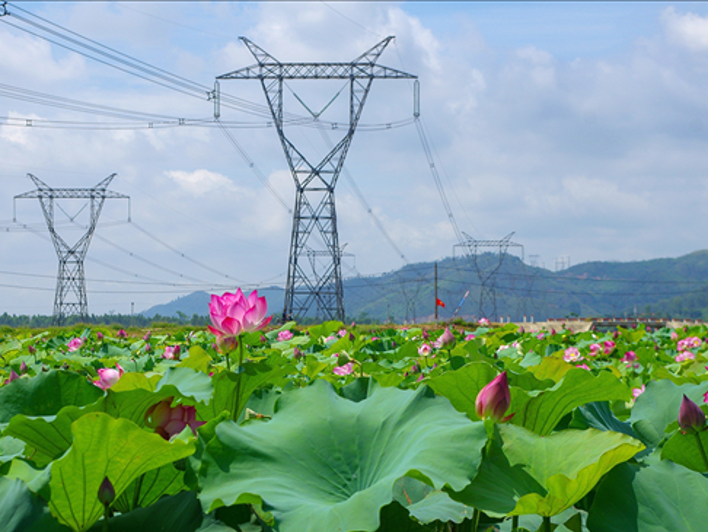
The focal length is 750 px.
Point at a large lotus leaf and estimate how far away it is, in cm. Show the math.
Pixel: (104, 461)
Edge pixels: (50, 503), (153, 433)
Apparent span = sqrt((153 - 50)^2 + (503 - 433)^2) = 125 px
Actual span ≈ 32.0 cm
Depth = focal length * actual span / apparent span = 750 * 32.0 / 125 = 192.0 cm
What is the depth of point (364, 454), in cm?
196.6
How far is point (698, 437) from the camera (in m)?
1.975
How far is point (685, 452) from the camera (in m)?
1.980
